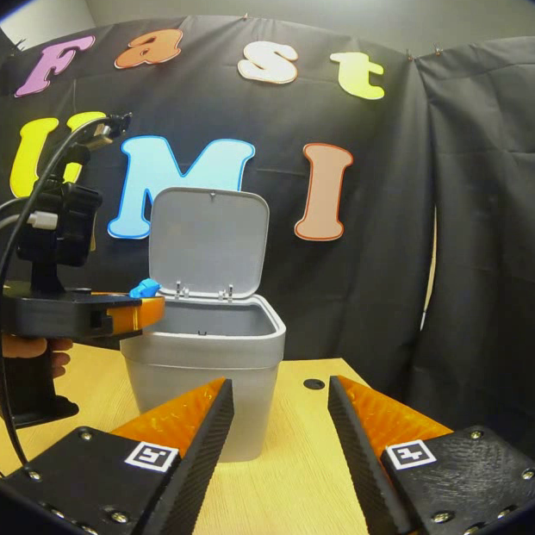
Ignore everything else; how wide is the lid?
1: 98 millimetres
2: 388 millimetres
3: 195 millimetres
3

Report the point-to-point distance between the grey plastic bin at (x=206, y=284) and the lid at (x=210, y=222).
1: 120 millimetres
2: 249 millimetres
1

